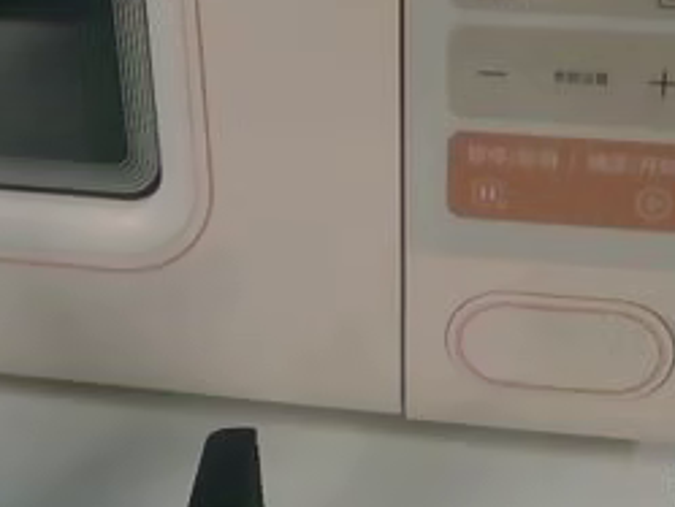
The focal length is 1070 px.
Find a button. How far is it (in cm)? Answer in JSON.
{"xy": [510, 74], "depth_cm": 24.4}
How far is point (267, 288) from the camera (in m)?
0.28
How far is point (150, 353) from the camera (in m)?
0.29
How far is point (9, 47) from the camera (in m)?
0.27
